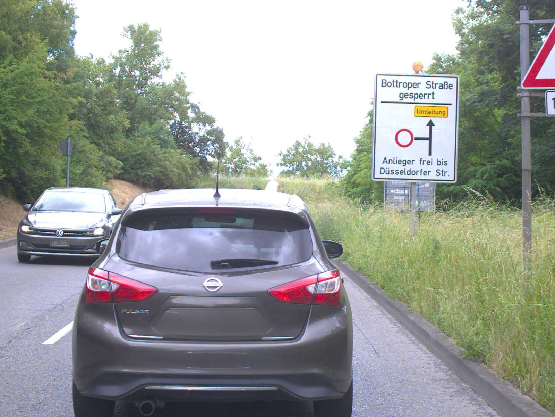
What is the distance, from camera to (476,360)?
970cm

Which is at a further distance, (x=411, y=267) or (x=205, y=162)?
(x=205, y=162)

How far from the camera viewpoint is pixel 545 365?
310 inches

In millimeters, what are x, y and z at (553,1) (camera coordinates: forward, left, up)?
(31019, -7197, 5360)

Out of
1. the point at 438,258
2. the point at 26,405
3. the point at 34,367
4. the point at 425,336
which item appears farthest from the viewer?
the point at 438,258

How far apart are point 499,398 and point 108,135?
52628 mm

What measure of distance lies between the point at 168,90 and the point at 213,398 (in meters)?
69.6

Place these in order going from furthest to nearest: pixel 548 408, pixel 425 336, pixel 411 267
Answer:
pixel 411 267 > pixel 425 336 > pixel 548 408

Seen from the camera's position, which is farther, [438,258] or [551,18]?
[551,18]

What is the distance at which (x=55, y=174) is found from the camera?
136 feet

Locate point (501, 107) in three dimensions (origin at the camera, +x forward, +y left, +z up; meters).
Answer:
(34.26, -6.46, 2.89)

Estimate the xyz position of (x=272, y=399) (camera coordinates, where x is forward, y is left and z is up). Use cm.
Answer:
(687, 3, -109)

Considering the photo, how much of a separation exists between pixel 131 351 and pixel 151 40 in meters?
73.4

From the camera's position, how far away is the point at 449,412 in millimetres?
8330

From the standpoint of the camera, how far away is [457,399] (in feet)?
29.0

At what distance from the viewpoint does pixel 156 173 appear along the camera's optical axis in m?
71.4

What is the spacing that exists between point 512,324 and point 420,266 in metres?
5.88

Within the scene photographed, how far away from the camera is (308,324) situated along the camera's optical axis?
22.9 ft

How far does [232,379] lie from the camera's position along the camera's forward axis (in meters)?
6.85

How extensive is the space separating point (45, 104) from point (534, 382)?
1103 inches

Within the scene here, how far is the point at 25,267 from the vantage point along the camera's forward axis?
69.4ft

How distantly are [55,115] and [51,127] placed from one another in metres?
0.57

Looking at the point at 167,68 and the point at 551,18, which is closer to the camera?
the point at 551,18
